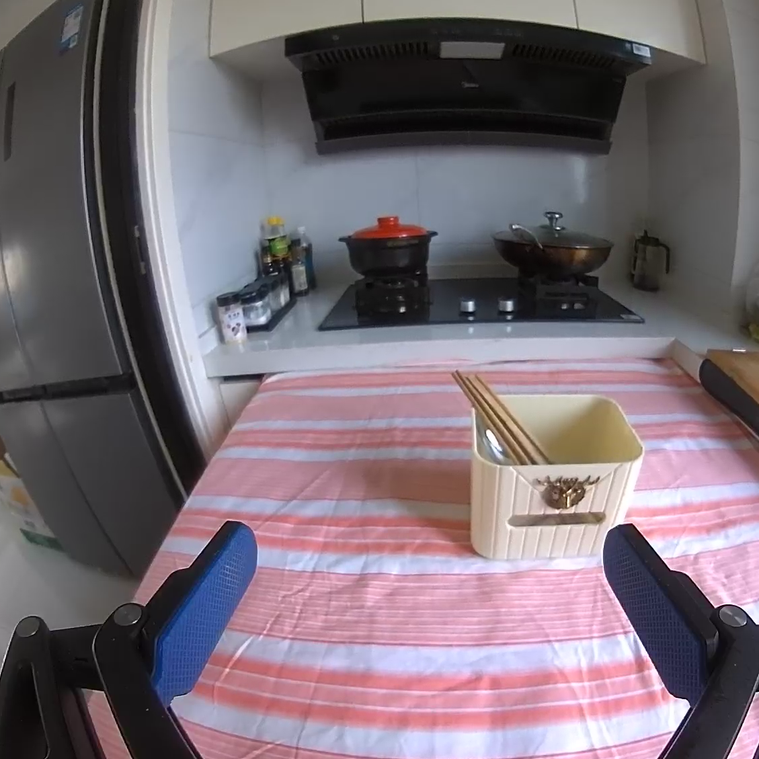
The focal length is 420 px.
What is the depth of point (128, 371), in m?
0.733
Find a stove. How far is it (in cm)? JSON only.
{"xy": [395, 301], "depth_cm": 97.1}
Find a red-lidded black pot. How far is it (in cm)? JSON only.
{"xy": [391, 247], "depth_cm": 91.3}
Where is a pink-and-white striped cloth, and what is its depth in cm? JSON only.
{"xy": [376, 653], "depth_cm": 30.9}
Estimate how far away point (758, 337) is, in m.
0.749
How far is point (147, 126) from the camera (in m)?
0.489
